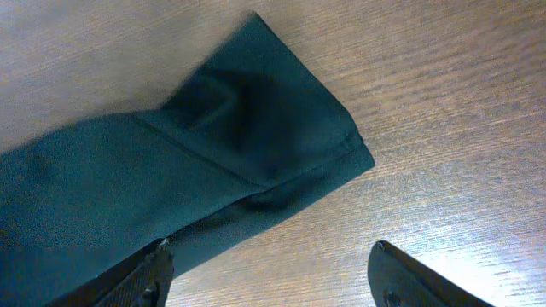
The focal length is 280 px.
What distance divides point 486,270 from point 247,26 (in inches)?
8.25

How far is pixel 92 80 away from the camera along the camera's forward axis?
21.2 cm

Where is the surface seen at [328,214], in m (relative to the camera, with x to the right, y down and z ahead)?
(0.036, 0.039, 0.175)

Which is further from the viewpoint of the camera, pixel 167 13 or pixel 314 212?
pixel 167 13

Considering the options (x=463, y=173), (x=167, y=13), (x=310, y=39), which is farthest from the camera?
(x=167, y=13)

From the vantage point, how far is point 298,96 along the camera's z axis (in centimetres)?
17.8

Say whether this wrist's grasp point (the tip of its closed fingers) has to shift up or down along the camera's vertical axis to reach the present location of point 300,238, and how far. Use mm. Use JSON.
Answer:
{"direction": "down", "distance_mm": 20}

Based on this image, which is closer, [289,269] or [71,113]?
[289,269]

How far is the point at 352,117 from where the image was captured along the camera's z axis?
0.174m

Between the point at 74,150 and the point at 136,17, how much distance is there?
110mm

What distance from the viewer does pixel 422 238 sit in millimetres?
163

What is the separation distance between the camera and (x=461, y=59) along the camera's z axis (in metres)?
0.164

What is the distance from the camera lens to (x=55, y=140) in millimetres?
209

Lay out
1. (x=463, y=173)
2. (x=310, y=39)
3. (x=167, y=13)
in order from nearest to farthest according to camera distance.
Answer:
(x=463, y=173) → (x=310, y=39) → (x=167, y=13)

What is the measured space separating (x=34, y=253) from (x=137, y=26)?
0.193m

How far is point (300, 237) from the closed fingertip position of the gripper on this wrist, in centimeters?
8.8

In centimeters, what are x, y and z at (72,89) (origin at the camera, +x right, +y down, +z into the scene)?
(-15.6, -5.0, 21.5)

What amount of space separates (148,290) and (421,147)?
0.159m

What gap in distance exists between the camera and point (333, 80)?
0.177 metres

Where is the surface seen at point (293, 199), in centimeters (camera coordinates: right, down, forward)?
(1.5, 3.0, 17.7)

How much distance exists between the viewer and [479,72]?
16.2 cm

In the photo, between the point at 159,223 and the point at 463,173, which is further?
the point at 159,223

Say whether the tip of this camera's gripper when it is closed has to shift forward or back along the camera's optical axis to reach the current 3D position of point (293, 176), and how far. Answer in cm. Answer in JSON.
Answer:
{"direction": "forward", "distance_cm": 8.2}

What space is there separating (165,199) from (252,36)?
12.7 centimetres

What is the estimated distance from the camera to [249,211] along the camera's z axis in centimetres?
18.2

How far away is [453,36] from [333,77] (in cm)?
7.4

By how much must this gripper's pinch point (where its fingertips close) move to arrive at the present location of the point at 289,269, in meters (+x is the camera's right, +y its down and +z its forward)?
(0.013, 0.041, 0.083)
